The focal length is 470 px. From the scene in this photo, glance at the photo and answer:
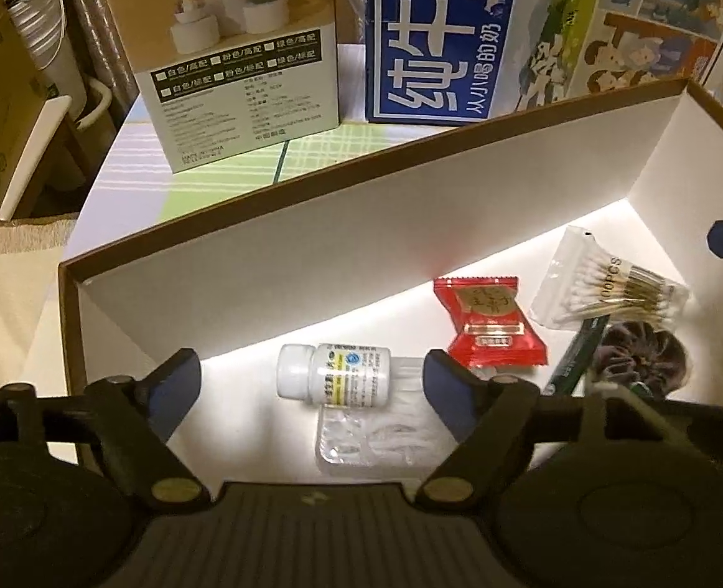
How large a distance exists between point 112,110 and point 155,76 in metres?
1.248

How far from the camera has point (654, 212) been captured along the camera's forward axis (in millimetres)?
280

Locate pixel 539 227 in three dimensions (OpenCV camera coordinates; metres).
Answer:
(0.112, -0.039, 0.274)

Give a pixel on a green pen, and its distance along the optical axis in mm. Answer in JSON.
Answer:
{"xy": [573, 356], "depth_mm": 234}

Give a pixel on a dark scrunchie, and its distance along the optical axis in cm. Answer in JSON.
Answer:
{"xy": [638, 353], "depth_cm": 21.4}

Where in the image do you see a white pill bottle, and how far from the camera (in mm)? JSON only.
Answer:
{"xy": [333, 370], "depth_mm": 187}

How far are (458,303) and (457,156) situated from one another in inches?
3.39

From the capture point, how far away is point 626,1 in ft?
0.721

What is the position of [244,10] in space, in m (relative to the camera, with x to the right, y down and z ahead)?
(-0.064, -0.160, 0.221)

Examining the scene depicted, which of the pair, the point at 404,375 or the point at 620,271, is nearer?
the point at 404,375

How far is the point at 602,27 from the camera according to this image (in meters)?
0.242

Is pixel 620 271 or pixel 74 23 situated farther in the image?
pixel 74 23

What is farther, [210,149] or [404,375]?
[210,149]

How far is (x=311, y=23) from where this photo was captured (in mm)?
246

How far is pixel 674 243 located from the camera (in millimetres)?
272

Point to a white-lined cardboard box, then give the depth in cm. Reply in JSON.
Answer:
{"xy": [322, 247], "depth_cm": 19.6}

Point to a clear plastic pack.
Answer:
(377,434)

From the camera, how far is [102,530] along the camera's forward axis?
4.9 cm

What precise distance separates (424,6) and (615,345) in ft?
0.738

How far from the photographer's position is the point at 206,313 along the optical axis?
203mm

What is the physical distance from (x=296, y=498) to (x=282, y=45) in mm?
265

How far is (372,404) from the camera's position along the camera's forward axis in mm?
190

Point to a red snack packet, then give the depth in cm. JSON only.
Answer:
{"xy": [489, 323], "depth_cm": 22.1}
